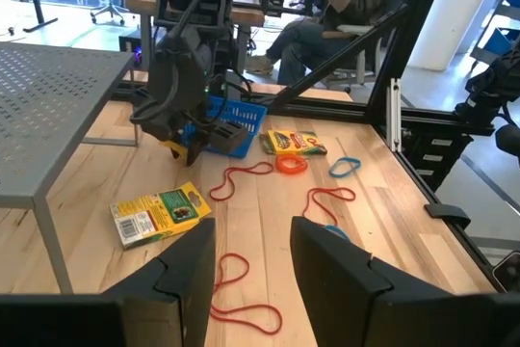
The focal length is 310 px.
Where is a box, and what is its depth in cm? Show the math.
Position in the image: (152, 217)
Edge pixels: (117, 227), (205, 202)
Apparent size = sqrt((205 - 117)**2 + (227 - 202)**2) = 91 px
Actual size ~ 11.4 cm
Distance from the camera = focal length * actual size / apparent size = 310 * 11.4 / 91 = 38.8 cm
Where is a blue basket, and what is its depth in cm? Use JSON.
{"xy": [244, 114], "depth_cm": 59.4}
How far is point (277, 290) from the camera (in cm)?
33.6
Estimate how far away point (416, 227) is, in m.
0.437
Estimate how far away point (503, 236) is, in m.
1.718
